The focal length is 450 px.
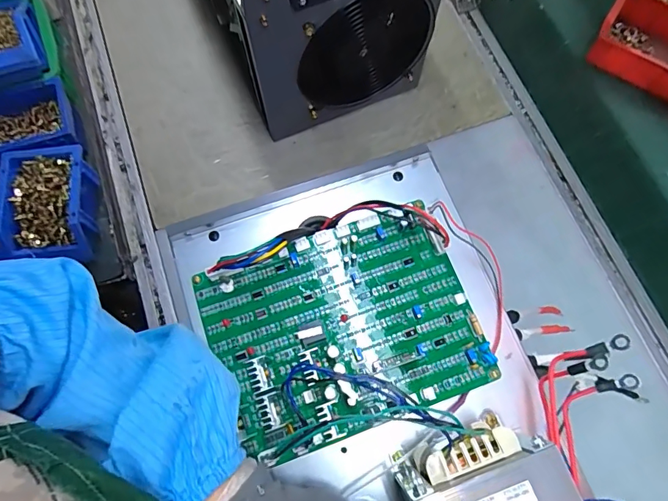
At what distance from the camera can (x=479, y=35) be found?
78.2 centimetres

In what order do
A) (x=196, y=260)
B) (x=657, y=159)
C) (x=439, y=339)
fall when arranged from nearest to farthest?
(x=439, y=339)
(x=196, y=260)
(x=657, y=159)

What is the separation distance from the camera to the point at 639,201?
675mm

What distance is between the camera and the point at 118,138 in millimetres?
718

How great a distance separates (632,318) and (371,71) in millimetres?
512

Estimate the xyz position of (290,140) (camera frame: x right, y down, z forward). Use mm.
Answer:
(-69, -175, 713)

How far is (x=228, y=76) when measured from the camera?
2.410ft

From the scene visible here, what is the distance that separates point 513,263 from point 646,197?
228 mm

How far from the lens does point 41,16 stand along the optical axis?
68.1 cm

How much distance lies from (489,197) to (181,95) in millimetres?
511

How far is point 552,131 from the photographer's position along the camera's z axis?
0.738 meters

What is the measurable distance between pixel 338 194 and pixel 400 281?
0.107m

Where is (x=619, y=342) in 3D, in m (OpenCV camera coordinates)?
(0.203, 0.065, 0.317)

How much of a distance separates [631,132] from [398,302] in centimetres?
59.8

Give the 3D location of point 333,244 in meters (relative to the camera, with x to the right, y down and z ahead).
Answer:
(0.000, -0.005, 0.385)

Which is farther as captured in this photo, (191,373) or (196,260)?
(196,260)

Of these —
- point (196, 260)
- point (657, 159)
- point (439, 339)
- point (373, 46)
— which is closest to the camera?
point (439, 339)

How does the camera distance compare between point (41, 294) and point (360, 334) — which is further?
point (360, 334)

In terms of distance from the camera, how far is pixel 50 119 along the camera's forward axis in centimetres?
64.6

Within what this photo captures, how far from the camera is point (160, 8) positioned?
0.881 m

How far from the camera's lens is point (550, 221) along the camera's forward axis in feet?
2.191

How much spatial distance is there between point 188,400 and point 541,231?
57.2cm
